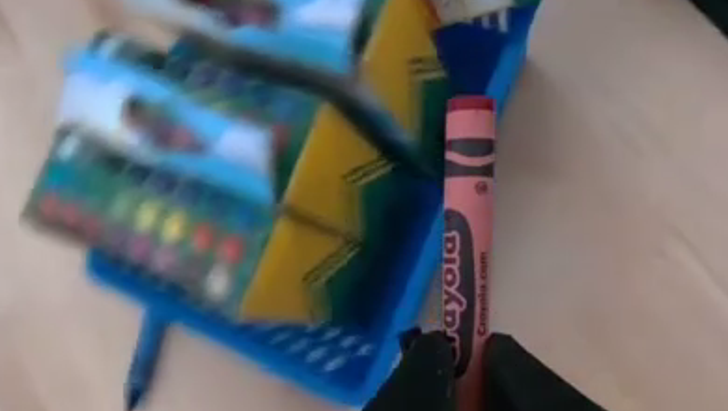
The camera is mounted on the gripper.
So how far away from us is the spot at pixel (279, 284) in this picture, in centimetres? Roughly is fine. Answer in JSON.
Answer:
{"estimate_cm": 15}
Which one is more distant from the lens: the spot at pixel (424, 197) or the spot at pixel (299, 195)? Answer in JSON.
Answer:
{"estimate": "spot at pixel (424, 197)"}
In this picture, how far from the camera is the spot at pixel (618, 374), in centimetres? Roughly is fine. Answer in JSON.
Answer:
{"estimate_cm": 19}
